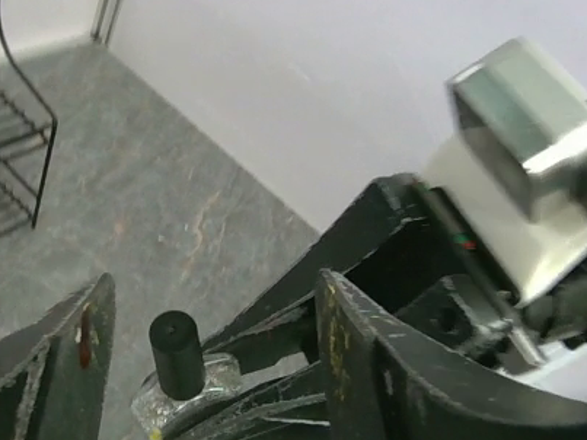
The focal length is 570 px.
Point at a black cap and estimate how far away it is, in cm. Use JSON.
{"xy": [174, 330], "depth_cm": 16.9}
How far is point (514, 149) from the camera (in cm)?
15.1
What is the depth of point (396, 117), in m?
0.789
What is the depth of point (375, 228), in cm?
19.7
